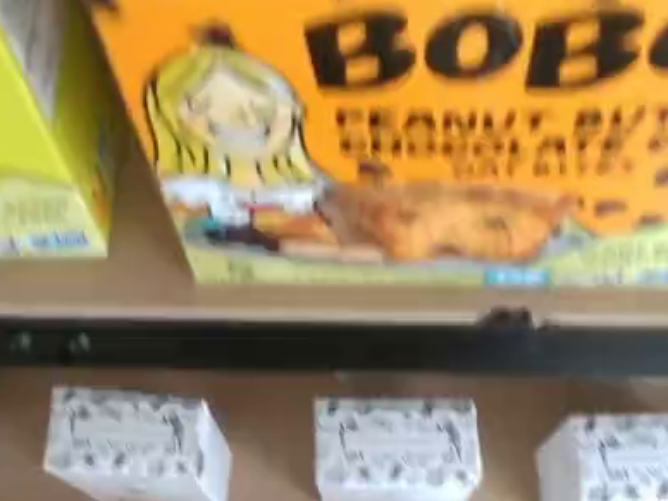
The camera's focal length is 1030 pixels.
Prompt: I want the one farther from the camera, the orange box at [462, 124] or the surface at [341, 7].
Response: The orange box at [462, 124].

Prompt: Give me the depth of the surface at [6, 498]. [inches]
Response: 37.7 inches.

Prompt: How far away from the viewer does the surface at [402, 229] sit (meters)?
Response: 0.277 meters.

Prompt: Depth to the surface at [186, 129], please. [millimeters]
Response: 235 millimeters.

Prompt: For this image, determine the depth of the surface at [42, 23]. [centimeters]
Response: 26.0 centimeters.

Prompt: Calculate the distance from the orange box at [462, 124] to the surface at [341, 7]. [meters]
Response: 0.046 meters.

